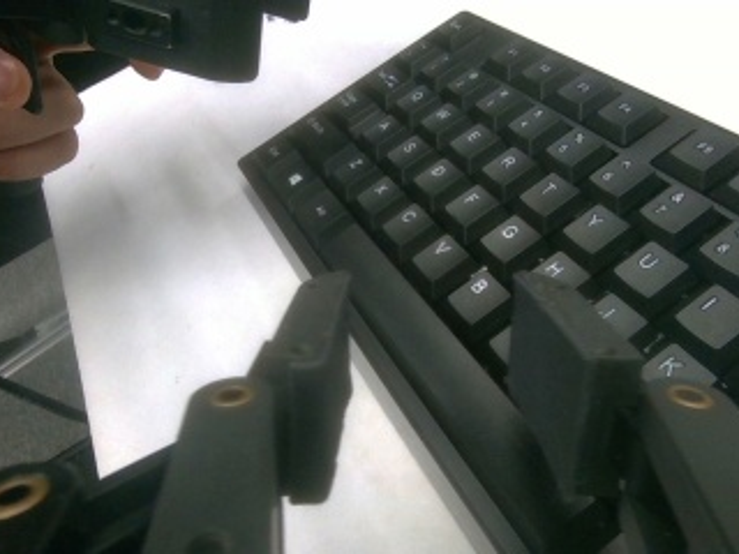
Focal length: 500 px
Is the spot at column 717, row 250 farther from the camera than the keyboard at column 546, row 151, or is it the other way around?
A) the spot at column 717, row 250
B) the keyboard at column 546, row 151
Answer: B
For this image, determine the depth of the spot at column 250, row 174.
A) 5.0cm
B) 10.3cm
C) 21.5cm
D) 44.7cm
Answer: C
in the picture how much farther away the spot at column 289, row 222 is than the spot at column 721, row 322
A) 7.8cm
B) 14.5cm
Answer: A
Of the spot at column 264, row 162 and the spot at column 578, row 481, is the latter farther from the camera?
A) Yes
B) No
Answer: B
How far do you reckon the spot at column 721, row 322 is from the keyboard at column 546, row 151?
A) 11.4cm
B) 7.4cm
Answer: B
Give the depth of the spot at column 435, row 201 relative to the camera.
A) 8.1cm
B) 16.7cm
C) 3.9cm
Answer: B
